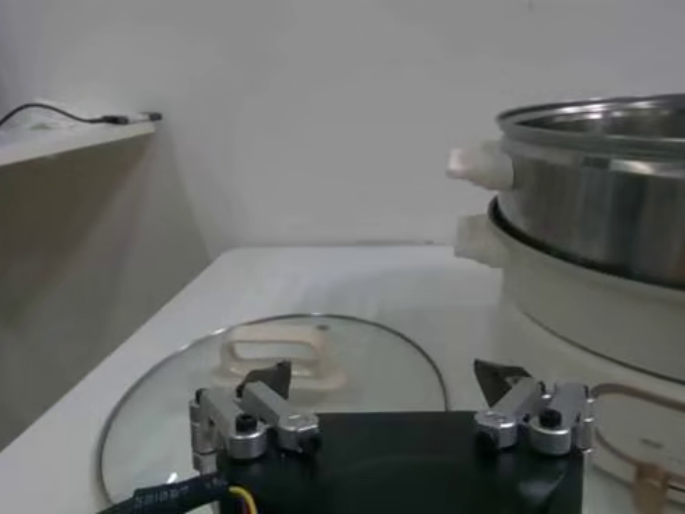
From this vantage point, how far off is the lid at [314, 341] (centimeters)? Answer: About 36.2 cm
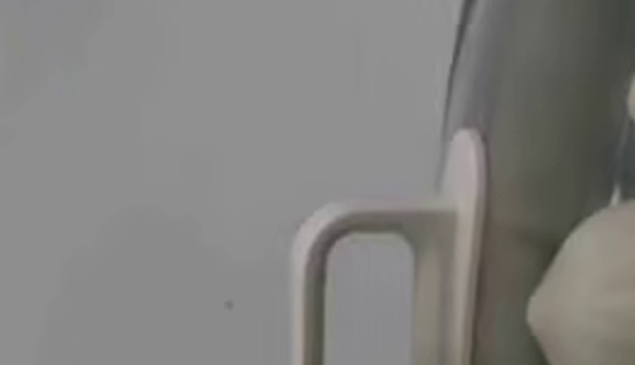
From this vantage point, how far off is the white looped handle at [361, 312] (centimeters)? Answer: About 54.3 cm
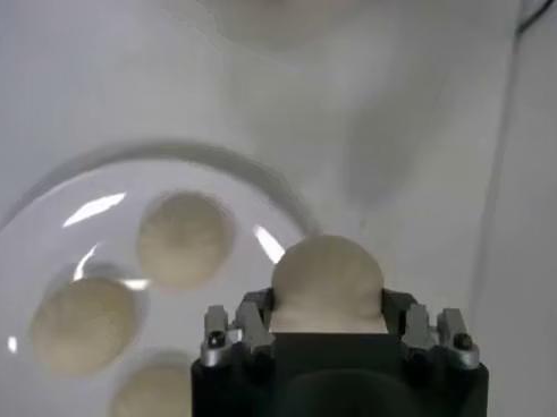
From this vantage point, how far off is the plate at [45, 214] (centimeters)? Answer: About 39.2 cm
